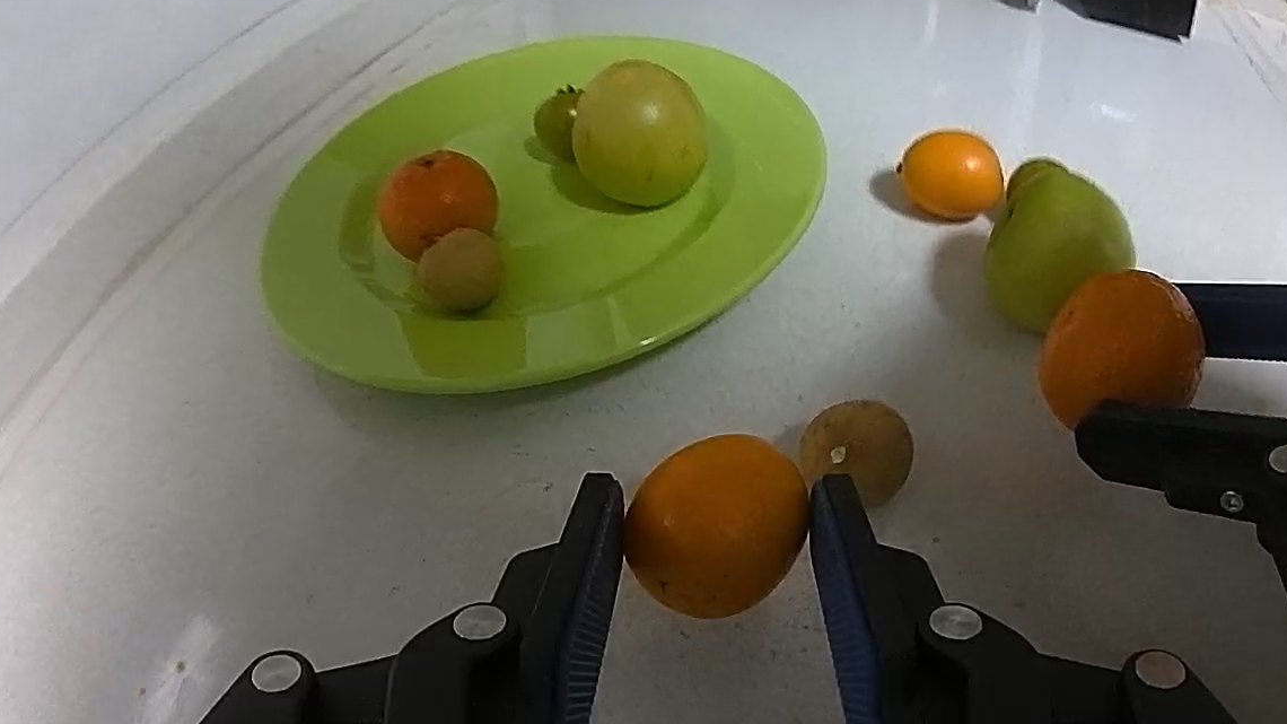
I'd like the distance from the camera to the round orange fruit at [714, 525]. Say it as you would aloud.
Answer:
one hundred twelve millimetres
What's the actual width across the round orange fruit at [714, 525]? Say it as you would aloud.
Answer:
thirty millimetres
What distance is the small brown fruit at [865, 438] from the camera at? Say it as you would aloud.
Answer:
one hundred fifty-six millimetres
